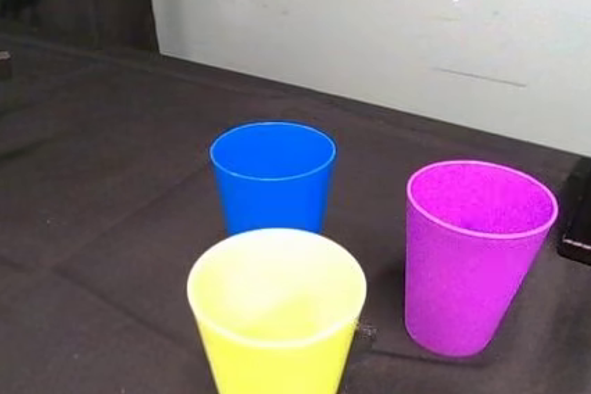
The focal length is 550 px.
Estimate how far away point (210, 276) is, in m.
0.21
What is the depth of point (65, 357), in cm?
27.6
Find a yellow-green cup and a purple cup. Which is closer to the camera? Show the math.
Yellow-green cup: pixel (275, 294), depth ≈ 23.5 cm
Purple cup: pixel (480, 218), depth ≈ 27.7 cm
Compare the depths: 23.5 < 27.7
Closer: yellow-green cup
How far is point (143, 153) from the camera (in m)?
0.45
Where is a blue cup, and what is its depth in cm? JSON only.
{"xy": [271, 165], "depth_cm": 31.6}
